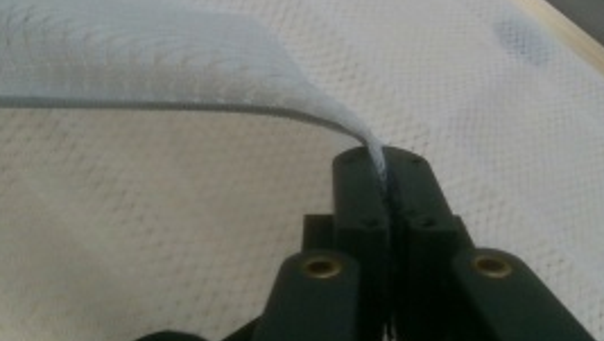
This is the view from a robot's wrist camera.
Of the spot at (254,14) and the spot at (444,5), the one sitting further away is the spot at (444,5).
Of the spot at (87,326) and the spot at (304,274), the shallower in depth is the spot at (304,274).
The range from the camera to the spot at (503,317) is 59mm.
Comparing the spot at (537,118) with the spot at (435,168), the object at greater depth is the spot at (537,118).
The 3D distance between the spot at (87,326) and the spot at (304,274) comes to 140mm.
